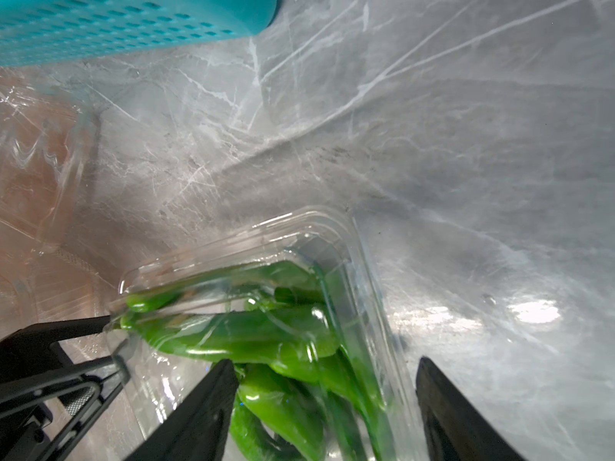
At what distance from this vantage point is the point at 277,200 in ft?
0.538

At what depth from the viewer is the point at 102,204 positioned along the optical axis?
0.244m

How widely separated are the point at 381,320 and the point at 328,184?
7.8 cm

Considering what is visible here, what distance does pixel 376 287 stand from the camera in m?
0.146

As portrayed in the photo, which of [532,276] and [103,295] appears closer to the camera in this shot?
[532,276]

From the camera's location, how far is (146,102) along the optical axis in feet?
0.647

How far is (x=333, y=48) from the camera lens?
13.3 centimetres

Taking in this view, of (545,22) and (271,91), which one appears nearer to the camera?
(545,22)

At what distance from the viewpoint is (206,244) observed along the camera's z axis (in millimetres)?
197

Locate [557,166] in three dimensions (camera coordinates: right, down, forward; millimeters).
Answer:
(106, -25, 102)

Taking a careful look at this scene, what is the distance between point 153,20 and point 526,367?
23.2 cm

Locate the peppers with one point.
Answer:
(250,335)

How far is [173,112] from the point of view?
0.188 meters

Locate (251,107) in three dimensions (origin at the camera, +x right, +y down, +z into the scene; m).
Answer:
(-0.034, -0.071, 0.160)

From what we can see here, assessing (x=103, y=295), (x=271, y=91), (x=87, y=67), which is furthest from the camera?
(x=103, y=295)

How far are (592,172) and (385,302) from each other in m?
0.105

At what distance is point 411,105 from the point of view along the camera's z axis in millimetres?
122

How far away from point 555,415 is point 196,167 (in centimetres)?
24.5
